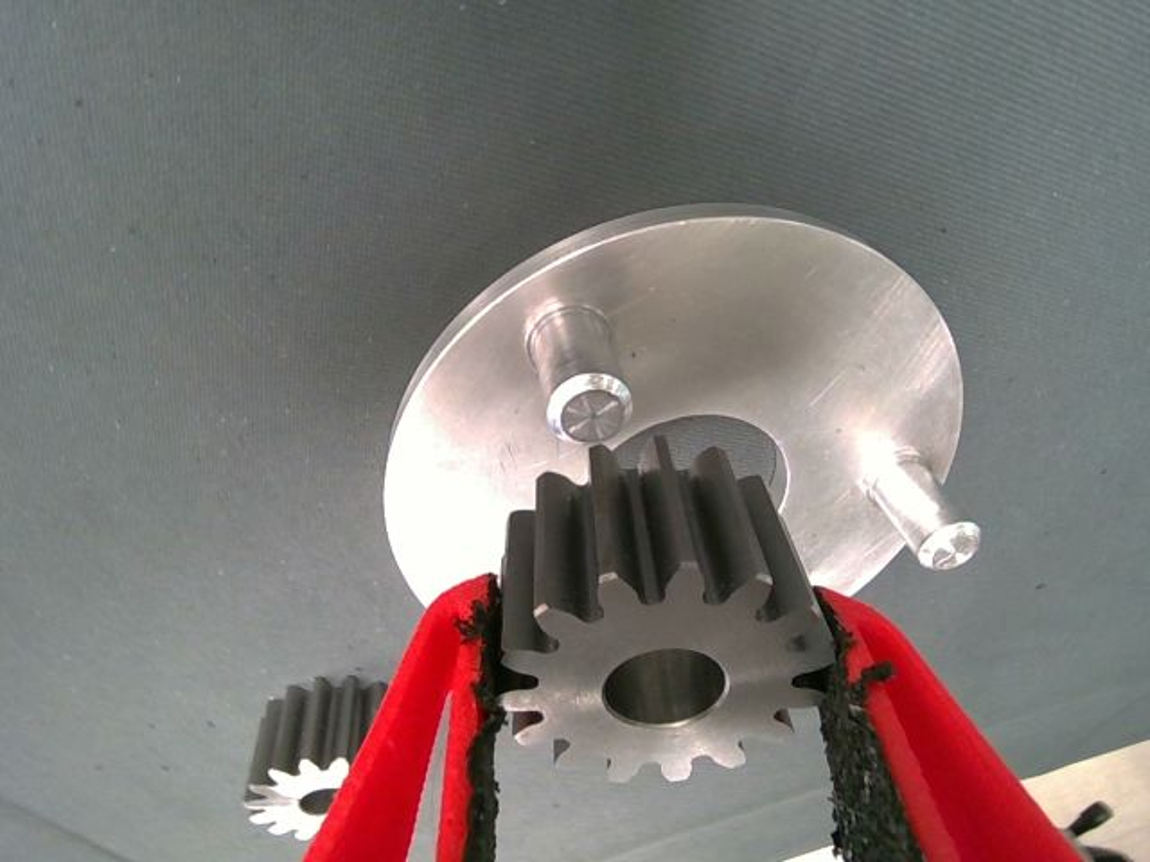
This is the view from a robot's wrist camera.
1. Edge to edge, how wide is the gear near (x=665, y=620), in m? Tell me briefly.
The real width of the gear near (x=665, y=620) is roughly 0.036m.
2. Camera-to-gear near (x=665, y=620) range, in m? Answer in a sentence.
The gear near (x=665, y=620) has a depth from the camera of 0.079m.
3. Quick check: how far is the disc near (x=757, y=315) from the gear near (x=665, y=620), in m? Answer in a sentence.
The gear near (x=665, y=620) lies at a distance from the disc near (x=757, y=315) of about 0.078m.
